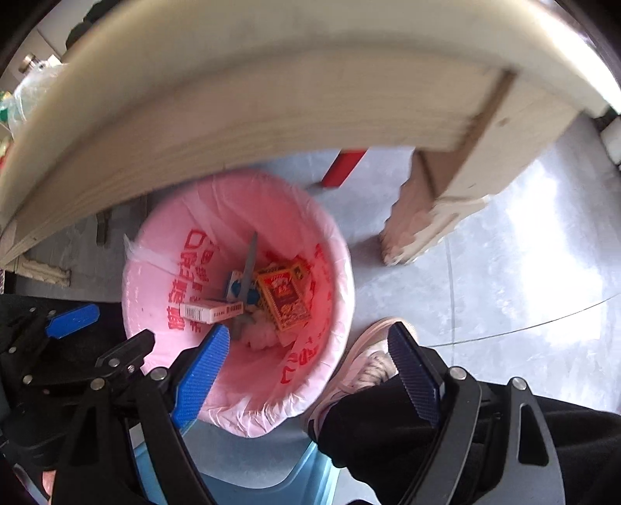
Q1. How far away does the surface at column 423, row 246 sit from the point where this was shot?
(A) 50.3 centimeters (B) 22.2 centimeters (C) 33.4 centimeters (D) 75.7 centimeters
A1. C

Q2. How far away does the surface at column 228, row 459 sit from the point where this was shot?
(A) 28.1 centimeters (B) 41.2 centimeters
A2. B

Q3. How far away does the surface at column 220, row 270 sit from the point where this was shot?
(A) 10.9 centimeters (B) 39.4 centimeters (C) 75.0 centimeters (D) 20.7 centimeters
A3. B

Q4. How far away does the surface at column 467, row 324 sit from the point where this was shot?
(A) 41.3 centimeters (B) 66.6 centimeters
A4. A

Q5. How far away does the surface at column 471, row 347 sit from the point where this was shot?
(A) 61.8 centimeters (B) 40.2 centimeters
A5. B

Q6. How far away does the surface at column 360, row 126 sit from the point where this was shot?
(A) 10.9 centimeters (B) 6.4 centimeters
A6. A

